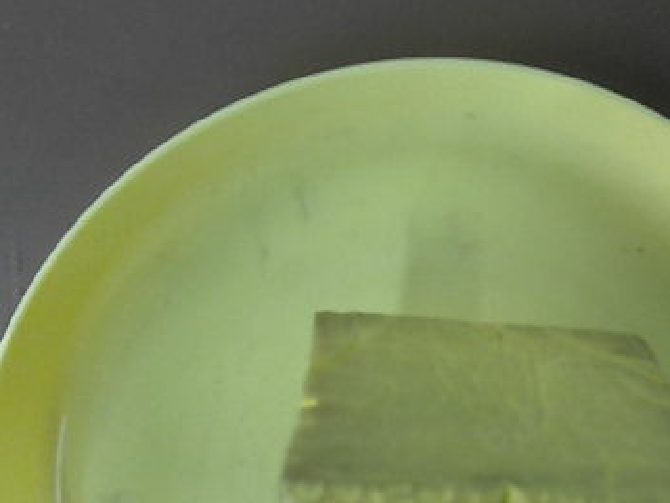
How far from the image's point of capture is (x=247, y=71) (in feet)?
0.617

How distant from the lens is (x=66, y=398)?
0.623 ft

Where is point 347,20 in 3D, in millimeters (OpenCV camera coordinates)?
(3, -47, 186)

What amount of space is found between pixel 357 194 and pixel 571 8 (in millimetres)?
59

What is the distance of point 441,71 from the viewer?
173 millimetres

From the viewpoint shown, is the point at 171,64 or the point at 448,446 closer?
the point at 448,446

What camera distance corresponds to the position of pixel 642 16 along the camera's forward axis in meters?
0.184

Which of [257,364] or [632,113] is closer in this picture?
[632,113]

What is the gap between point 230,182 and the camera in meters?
0.185

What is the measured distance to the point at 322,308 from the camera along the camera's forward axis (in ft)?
0.623

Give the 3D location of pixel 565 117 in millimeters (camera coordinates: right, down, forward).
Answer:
(46, -27, 176)

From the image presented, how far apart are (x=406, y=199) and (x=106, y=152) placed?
0.064 meters

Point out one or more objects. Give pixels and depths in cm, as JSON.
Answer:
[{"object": "plate", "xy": [167, 437], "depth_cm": 19.4}]

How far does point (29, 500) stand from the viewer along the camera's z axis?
189 millimetres

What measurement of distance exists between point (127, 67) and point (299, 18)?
3.7 centimetres

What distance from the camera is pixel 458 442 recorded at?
0.391ft

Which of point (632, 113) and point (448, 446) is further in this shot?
point (632, 113)

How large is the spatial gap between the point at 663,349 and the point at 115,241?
0.386 feet
